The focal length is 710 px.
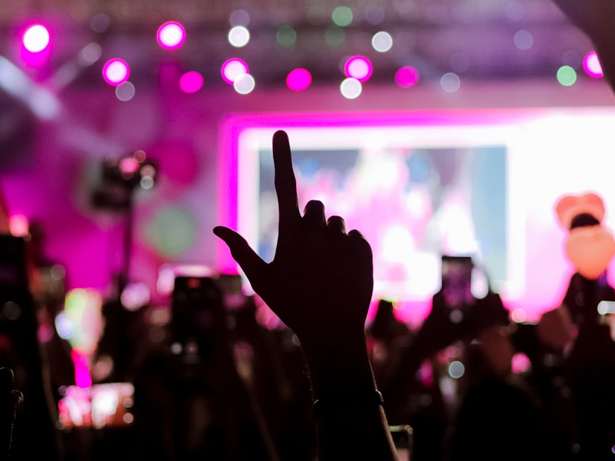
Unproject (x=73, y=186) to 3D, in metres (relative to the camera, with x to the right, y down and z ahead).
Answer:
(-2.27, -0.42, 7.00)

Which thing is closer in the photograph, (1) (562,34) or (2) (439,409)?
(2) (439,409)

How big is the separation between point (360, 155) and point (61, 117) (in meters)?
2.98

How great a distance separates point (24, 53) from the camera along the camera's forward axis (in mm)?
6480

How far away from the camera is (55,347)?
218 cm

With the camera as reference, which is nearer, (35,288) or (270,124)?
(35,288)

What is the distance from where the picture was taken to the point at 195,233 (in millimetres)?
6609

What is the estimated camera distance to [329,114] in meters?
6.43

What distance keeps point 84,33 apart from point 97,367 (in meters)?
4.42

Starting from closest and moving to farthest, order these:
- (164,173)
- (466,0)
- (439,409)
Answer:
(439,409), (466,0), (164,173)

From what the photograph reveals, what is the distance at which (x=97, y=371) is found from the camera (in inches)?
109

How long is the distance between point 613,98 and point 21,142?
5470mm

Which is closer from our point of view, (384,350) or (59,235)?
(384,350)

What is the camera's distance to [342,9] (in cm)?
584

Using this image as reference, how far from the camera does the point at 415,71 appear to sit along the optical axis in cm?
646

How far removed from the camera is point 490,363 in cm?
175

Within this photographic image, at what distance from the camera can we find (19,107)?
6958 millimetres

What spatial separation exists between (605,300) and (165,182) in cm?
563

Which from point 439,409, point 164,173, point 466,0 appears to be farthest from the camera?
point 164,173

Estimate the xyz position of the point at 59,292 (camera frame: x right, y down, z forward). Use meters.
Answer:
(-0.99, 0.25, 2.87)

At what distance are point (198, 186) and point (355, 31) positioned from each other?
1.99 m

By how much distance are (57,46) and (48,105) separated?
0.63 metres

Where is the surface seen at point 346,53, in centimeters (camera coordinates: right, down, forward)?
(36, -161, 649)
